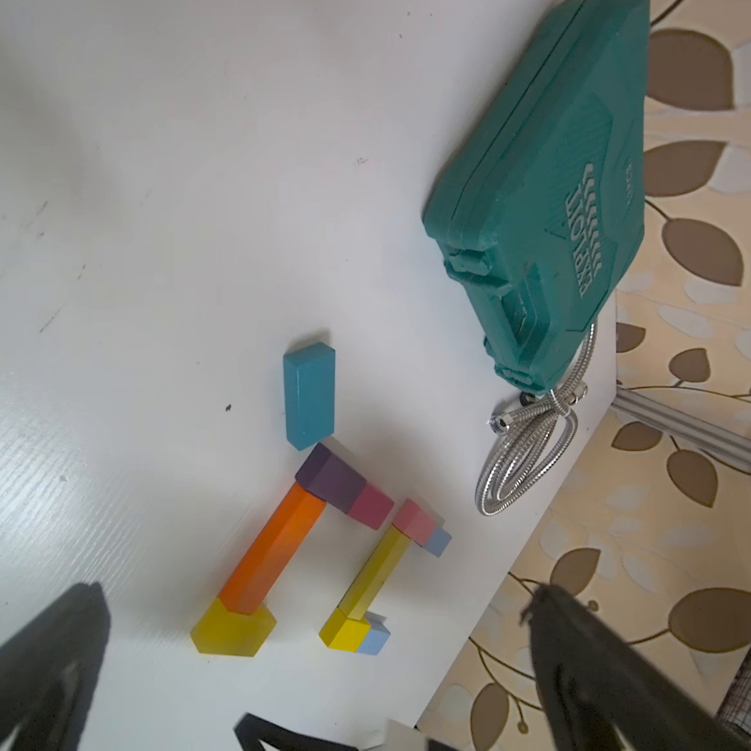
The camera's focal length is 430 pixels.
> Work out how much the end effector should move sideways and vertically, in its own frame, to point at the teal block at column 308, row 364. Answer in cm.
0.5 centimetres to the left and 2.7 centimetres down
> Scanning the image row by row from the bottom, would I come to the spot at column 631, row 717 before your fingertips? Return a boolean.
true
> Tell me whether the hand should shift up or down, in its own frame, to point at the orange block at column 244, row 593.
down
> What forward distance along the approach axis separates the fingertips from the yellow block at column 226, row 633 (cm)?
12.1 centimetres
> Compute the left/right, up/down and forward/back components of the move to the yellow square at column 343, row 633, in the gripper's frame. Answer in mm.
24 millimetres to the right, 309 millimetres down and 192 millimetres forward
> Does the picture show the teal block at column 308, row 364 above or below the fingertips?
above
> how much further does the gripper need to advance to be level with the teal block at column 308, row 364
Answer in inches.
6.4 inches
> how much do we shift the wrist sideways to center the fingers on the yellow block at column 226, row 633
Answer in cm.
6.2 centimetres to the left
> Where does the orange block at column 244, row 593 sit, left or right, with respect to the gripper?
left
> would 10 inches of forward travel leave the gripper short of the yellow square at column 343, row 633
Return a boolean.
false
